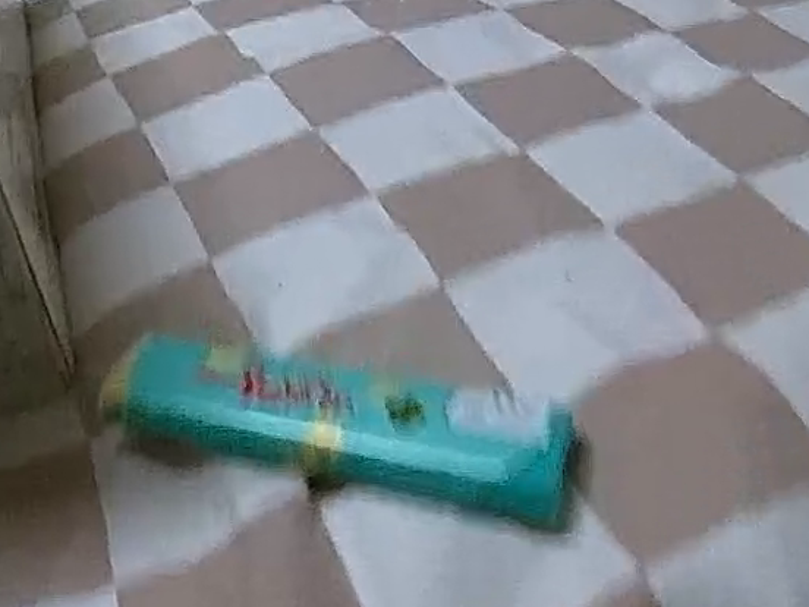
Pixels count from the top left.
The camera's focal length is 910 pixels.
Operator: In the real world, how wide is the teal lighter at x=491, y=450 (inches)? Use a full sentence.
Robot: Edge to edge, the teal lighter at x=491, y=450 spans 0.7 in.
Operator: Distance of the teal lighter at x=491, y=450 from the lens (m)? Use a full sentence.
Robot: Seen from the camera, the teal lighter at x=491, y=450 lies at a depth of 0.135 m.
